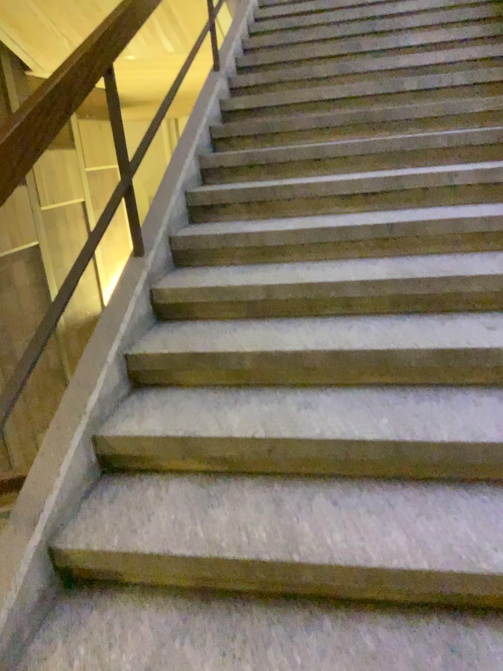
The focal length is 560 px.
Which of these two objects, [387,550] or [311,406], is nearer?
[387,550]

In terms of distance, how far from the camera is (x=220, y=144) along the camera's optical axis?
3.21 metres

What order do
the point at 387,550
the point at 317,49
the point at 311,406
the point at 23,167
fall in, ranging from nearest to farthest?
1. the point at 387,550
2. the point at 23,167
3. the point at 311,406
4. the point at 317,49

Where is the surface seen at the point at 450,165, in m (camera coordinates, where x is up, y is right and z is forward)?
(0.80, 0.98, 2.72)

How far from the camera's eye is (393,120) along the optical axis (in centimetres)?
315

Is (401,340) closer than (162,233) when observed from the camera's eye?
Yes

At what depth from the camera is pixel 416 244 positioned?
89.5 inches

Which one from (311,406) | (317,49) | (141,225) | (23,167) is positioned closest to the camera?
(23,167)

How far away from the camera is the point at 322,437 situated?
5.43ft

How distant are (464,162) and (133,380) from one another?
75.7 inches

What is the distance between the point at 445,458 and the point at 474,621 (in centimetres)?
43

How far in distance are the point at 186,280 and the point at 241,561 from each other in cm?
117

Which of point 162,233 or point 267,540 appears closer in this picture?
point 267,540

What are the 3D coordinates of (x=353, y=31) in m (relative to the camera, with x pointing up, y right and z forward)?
(2.10, 0.73, 3.94)

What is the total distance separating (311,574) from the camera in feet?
4.58

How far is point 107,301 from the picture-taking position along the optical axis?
2.09m

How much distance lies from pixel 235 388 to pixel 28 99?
110cm

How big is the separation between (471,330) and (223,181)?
1539 mm

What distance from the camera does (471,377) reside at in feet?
5.93

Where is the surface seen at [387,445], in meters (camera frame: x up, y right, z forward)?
(-0.35, 0.40, 1.63)

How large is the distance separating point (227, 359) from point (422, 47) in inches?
112

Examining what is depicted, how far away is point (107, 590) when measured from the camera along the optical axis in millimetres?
1522

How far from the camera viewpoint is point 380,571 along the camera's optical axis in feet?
4.39
